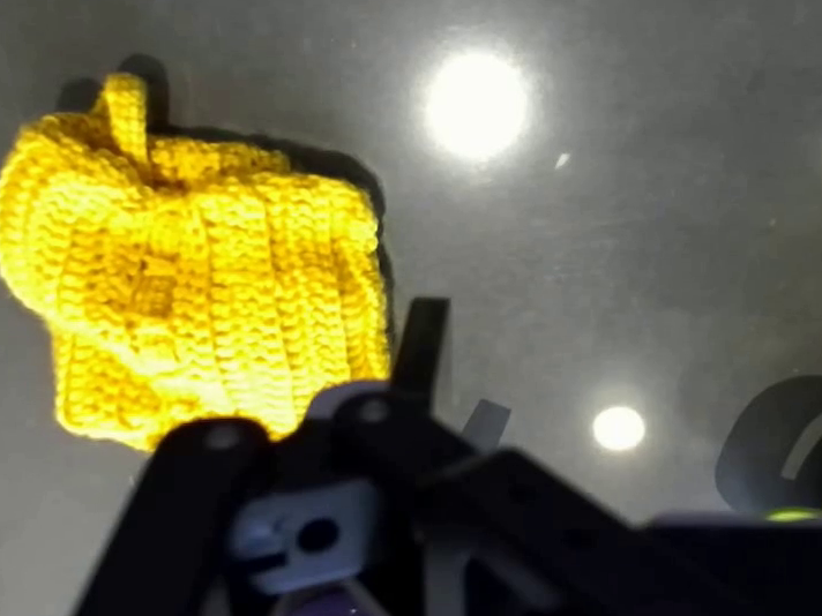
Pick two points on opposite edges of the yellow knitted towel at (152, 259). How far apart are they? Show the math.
Actual size ≈ 16.1 cm
Endpoints: (1, 274), (377, 237)
Size in pixels = √((377 − 1)² + (274 − 237)²) = 378 px
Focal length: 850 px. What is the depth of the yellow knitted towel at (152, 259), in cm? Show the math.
Depth = focal length × actual size ÷ size in pixels = 850 × 16.1 ÷ 378 = 36.2 cm
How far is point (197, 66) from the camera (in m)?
0.368
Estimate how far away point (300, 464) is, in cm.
11.2
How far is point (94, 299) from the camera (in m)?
0.361
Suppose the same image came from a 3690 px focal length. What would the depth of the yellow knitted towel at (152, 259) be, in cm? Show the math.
Depth = focal length × actual size ÷ size in pixels = 3690 × 16.1 ÷ 378 = 157.2 cm
